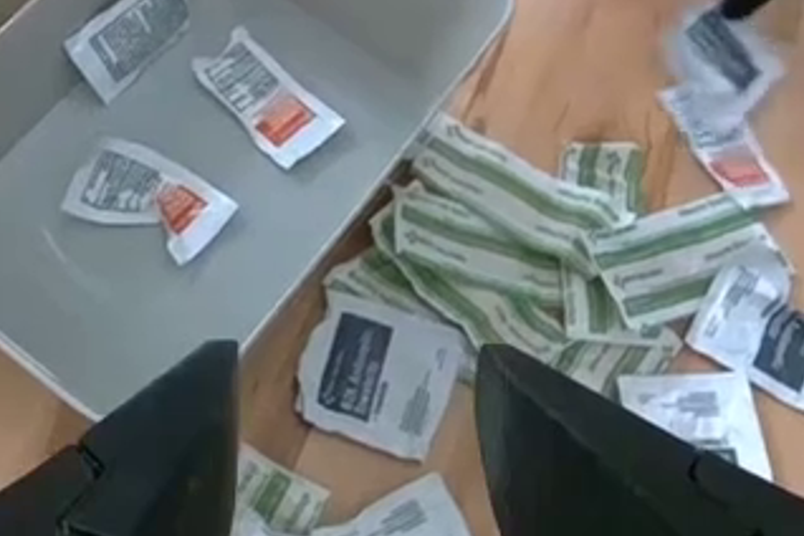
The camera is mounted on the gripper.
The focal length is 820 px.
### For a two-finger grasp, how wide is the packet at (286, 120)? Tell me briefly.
About 29 mm.

